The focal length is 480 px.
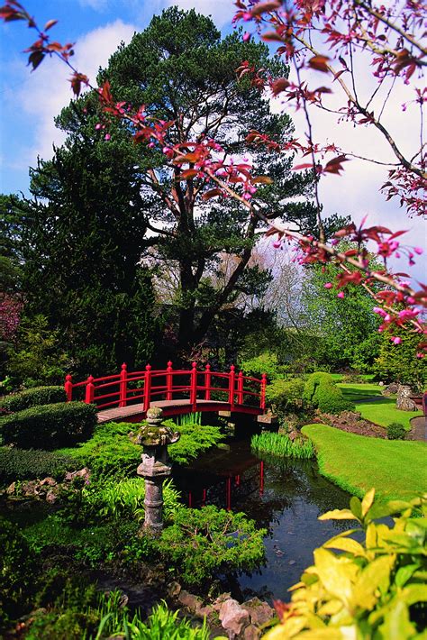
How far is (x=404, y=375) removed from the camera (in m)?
21.0

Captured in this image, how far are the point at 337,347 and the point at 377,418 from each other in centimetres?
827

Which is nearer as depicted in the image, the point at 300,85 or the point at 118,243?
the point at 300,85

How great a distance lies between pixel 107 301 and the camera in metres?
13.6

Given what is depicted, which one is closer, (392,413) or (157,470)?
(157,470)

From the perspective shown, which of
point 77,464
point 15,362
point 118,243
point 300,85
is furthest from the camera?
point 118,243

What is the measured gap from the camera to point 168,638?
350 cm

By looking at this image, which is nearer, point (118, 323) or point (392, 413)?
point (118, 323)

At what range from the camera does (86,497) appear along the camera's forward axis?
23.0 ft

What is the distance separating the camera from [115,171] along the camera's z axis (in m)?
15.1

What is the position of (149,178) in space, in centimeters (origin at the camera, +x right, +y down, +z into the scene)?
(-239, -533, 1788)

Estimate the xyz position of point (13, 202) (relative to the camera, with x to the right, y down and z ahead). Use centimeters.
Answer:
(-659, -388, 1570)

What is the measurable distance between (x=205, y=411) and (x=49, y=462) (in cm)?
733

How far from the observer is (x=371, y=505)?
2.05m

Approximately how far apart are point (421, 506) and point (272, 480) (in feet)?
29.9

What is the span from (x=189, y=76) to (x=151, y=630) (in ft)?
49.2

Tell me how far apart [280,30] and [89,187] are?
41.6 feet

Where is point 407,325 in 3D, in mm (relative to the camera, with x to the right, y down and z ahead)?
(1332, 40, 3264)

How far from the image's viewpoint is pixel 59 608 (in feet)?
11.1

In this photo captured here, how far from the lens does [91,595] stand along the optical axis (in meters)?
3.56

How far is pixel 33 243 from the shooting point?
13969 mm

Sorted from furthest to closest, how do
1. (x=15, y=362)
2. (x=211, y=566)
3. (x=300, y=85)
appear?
(x=15, y=362), (x=211, y=566), (x=300, y=85)

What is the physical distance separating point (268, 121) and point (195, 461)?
39.1ft
